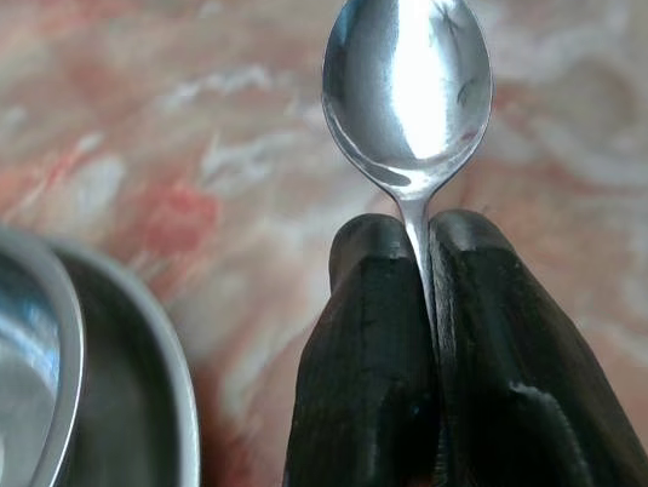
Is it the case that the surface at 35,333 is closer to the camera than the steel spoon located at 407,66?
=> no
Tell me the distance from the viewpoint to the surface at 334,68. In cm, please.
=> Its depth is about 12 centimeters.
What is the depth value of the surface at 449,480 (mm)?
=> 73 millimeters or so.
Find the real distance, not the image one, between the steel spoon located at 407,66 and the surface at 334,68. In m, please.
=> 0.02 meters
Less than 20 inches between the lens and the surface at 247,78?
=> yes
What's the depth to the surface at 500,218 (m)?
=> About 0.20 meters.
